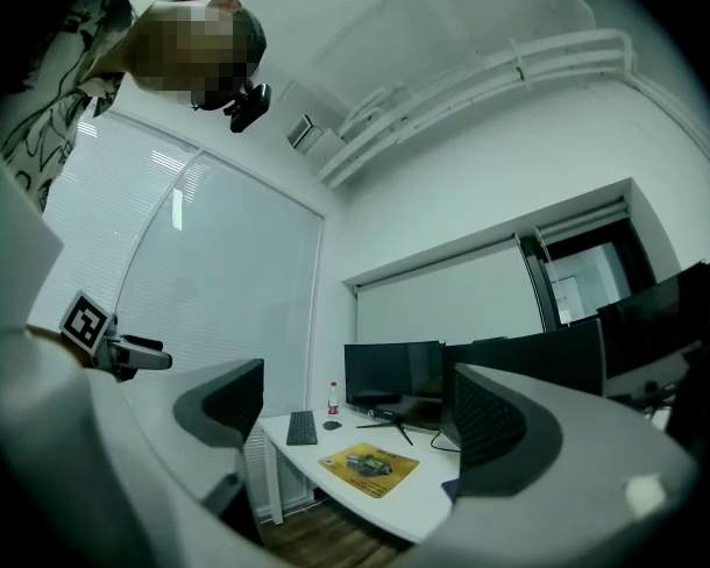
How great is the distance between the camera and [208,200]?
877 mm

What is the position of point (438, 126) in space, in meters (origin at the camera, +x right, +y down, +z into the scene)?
(0.817, -1.538, 1.277)

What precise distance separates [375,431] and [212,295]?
1.130 m

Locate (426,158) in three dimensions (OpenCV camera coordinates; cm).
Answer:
(62.1, -107.9, 127.1)

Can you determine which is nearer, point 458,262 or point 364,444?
point 364,444

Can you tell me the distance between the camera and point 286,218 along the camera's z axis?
1311 mm

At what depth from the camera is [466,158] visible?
0.996 meters

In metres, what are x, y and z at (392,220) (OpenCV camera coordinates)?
(0.301, -0.504, 1.338)

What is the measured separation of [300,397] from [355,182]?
223.7 cm

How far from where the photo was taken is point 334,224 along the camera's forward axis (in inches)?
65.95

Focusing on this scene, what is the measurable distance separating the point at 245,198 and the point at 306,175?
0.736m

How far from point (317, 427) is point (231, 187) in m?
1.604

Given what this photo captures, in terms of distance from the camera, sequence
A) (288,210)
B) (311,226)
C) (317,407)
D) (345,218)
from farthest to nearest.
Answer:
1. (345,218)
2. (311,226)
3. (288,210)
4. (317,407)

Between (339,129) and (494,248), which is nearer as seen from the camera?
(494,248)

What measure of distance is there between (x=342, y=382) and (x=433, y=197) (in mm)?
1541

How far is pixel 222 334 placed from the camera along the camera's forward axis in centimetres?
81.7

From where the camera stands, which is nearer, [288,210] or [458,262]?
[458,262]

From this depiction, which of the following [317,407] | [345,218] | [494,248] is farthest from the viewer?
[345,218]

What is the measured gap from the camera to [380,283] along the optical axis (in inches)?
56.53

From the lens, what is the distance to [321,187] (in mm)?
1665

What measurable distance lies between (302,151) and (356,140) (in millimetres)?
675

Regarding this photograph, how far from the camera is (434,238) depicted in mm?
1035

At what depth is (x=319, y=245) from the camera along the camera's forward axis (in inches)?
58.77
